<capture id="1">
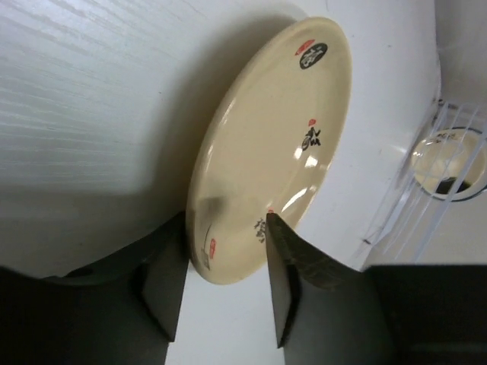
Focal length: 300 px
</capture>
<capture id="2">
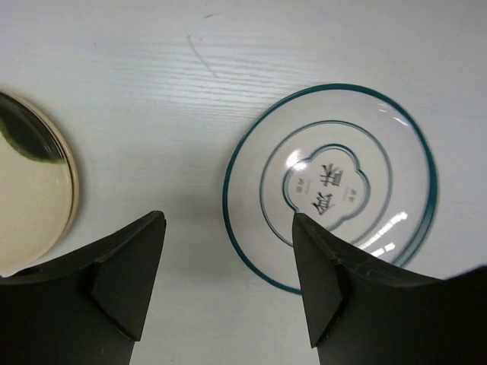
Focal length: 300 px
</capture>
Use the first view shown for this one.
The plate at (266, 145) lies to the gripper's right.
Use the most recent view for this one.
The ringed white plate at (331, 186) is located 0.155 m from the end effector's fingertips.
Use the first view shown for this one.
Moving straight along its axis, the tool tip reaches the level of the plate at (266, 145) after 0.047 m.
